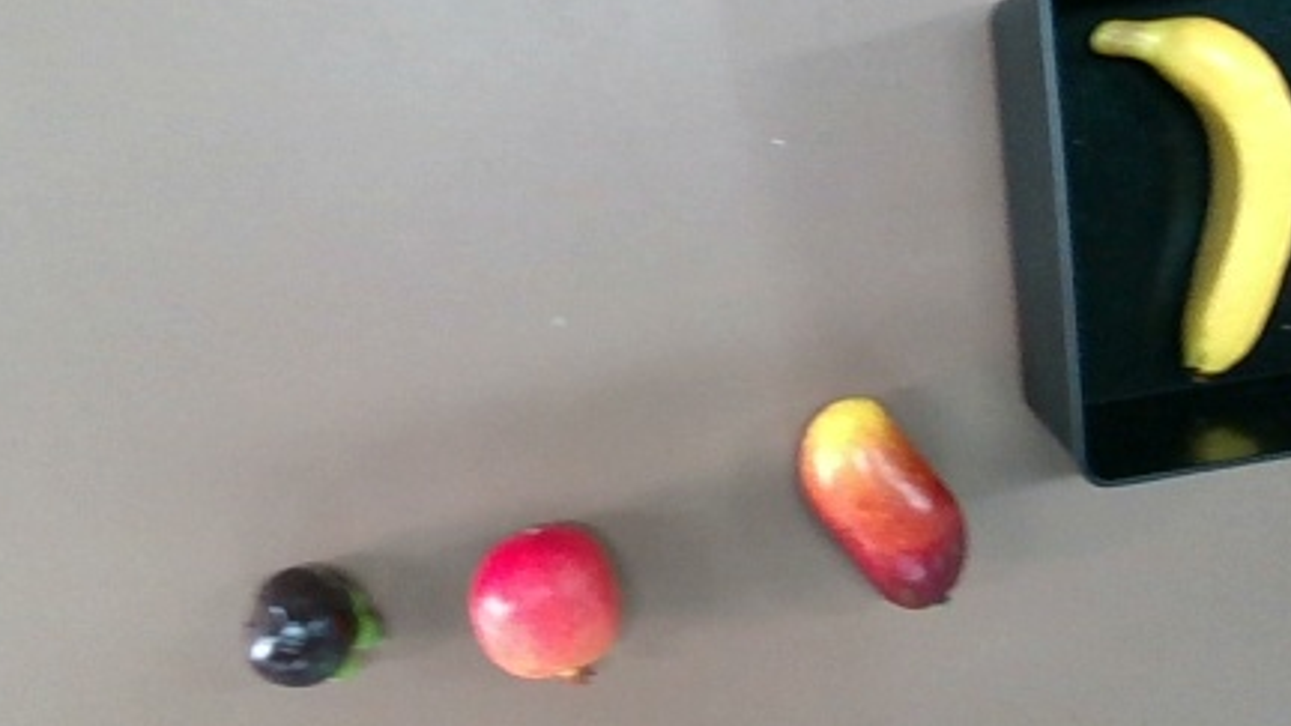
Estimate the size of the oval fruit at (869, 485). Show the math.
True size ≈ 11.2 cm
Edges: (815, 418), (950, 586)
Size in the image = sqrt((950 - 815)^2 + (586 - 418)^2) = 216 px
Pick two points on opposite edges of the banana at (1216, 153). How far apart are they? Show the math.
True size ≈ 16.8 cm
Edges: (1178, 19), (1266, 323)
Size in the image = sqrt((1266 - 1178)^2 + (323 - 19)^2) = 316 px
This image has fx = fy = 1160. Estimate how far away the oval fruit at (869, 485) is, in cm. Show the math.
Distance from the camera = focal length * true size / size in the image = 1160 * 11.2 / 216 = 60.1 cm
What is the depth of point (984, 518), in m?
0.653
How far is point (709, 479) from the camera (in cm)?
64.3
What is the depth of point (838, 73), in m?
0.594
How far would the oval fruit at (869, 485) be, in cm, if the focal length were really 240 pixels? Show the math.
Distance from the camera = focal length * true size / size in the image = 240 * 11.2 / 216 = 12.4 cm
